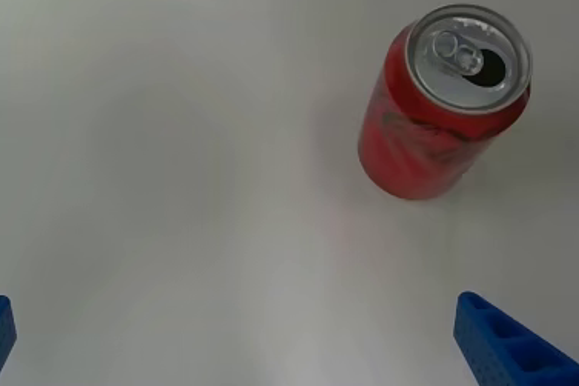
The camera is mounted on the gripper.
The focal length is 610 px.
(1) From this photo, how wide is the can?
Options: 10.2 centimetres | 17.2 centimetres | 6.0 centimetres | 28.9 centimetres
Solution: 6.0 centimetres
(2) I'd like the distance from the camera to the can.
Options: 13.8 centimetres | 3.9 centimetres | 7.3 centimetres | 26.0 centimetres
Solution: 26.0 centimetres
